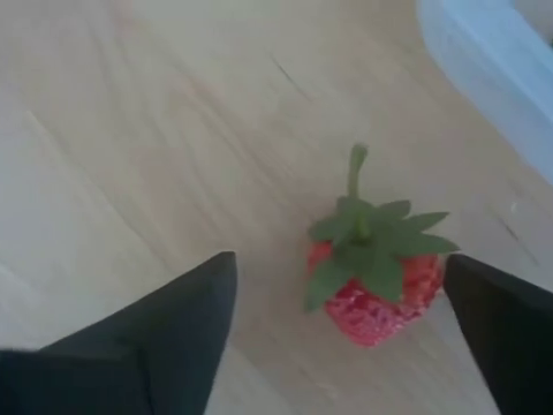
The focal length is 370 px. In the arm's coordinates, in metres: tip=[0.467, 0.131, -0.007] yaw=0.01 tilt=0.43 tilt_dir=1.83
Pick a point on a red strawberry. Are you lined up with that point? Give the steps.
Red strawberry: pixel (380, 283)
Going straight down, the gripper lands at: (352, 271)
Gap right in the picture ~ 0.008 m
Gap up in the picture ~ -0.003 m
Picture right, in the arm's axes = (cos(yaw), sin(yaw)) = (cos(0.01), sin(0.01)) = (1.000, 0.010)
Picture up, in the arm's axes = (-sin(yaw), cos(yaw)) = (-0.010, 1.000)
Move = gap right * picture right + gap up * picture up = 0.008 * (1.000, 0.010) + (-0.003) * (-0.010, 1.000) = (0.008, -0.003) m
Goal = tip + move = (0.467, 0.131) + (0.008, -0.003) = (0.475, 0.128) m
Length of the move = sqrt(0.008**2 + (-0.003)**2) = 0.009 m
Lined up (within 0.02 m)? 0.009 < 0.02, so yes
